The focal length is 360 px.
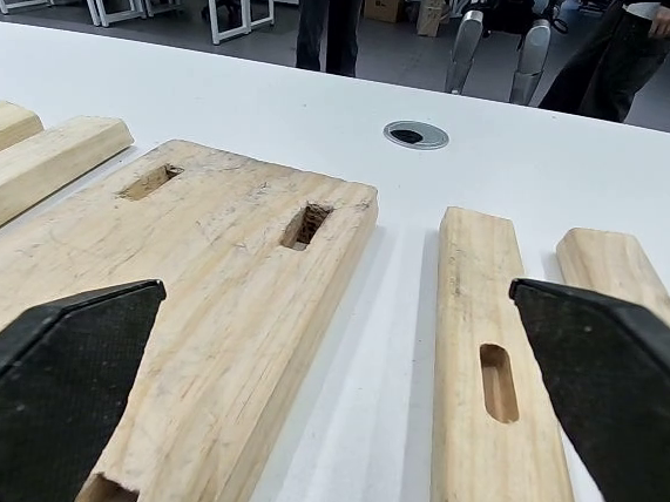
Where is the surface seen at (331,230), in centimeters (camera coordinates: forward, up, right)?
(17.3, 1.0, -0.2)

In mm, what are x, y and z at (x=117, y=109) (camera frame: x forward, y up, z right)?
(327, 125, -193)

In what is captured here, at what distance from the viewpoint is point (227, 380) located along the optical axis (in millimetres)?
111

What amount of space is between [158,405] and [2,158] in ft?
0.66

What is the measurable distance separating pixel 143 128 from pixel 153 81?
4.66 inches

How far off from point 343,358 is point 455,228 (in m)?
0.09

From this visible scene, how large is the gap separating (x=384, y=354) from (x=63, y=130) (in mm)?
251

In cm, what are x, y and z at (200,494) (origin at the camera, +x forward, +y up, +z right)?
(8.7, -6.1, -3.4)

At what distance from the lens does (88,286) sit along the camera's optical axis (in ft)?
0.45

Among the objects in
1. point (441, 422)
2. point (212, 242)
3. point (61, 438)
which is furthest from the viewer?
point (212, 242)

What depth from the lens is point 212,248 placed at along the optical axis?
15.7 cm

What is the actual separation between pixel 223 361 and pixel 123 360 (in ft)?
0.13

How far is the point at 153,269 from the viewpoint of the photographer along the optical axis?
0.475 ft

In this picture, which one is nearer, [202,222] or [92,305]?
[92,305]

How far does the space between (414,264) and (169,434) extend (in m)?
0.14

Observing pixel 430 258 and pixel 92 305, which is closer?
pixel 92 305

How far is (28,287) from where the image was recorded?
13.4 cm

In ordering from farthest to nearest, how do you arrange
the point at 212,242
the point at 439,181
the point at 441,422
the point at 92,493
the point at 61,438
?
the point at 439,181
the point at 212,242
the point at 441,422
the point at 92,493
the point at 61,438

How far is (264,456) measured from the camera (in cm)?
11.4

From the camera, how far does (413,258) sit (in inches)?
7.97

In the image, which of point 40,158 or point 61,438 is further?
point 40,158

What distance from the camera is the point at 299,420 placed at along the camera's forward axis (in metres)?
0.13

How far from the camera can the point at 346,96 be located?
394mm
